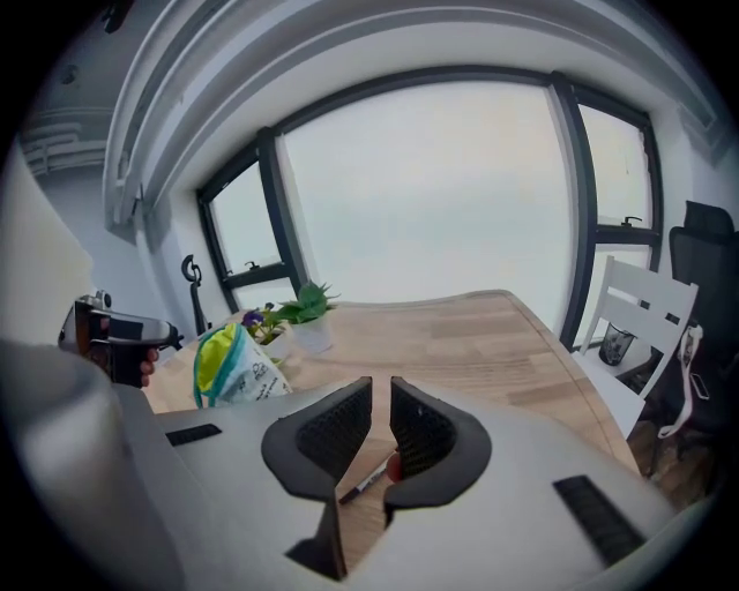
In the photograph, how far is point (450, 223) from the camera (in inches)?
31.45

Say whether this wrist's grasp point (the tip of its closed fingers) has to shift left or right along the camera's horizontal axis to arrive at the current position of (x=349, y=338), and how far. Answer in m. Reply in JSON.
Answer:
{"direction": "left", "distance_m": 0.060}

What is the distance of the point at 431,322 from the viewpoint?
44.3cm

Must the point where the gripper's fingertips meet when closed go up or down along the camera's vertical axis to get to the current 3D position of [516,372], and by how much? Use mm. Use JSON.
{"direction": "down", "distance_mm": 81}

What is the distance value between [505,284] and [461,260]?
29.6 cm

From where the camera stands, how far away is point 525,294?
0.817m

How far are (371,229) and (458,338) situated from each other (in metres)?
0.751

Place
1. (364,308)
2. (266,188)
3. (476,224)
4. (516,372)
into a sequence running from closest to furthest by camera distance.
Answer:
1. (516,372)
2. (364,308)
3. (476,224)
4. (266,188)

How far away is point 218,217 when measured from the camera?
3.738ft

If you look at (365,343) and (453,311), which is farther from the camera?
(453,311)

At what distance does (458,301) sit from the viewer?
1.665 feet

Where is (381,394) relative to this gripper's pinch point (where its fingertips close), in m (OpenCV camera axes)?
(0.020, 0.117, 0.166)

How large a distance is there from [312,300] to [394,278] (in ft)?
2.130

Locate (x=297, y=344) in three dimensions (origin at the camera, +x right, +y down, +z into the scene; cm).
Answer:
(-22.1, 14.6, 46.9)

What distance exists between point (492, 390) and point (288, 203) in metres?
1.241

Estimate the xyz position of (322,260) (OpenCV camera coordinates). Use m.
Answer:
(-0.327, -0.216, 1.075)

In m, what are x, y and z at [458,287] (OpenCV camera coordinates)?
(0.472, -0.034, 0.914)

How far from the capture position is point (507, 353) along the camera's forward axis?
0.906 ft

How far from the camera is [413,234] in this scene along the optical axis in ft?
2.858

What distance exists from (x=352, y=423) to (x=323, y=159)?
114.5 cm

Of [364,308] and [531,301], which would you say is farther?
[531,301]

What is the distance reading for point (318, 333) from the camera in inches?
15.45

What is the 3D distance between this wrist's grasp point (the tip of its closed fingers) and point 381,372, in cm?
23.7

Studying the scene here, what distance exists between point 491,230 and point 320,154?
1.015m

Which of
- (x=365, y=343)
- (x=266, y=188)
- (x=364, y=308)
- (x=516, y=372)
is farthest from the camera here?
(x=266, y=188)

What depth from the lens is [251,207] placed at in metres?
1.018

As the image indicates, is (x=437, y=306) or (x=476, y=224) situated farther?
(x=476, y=224)
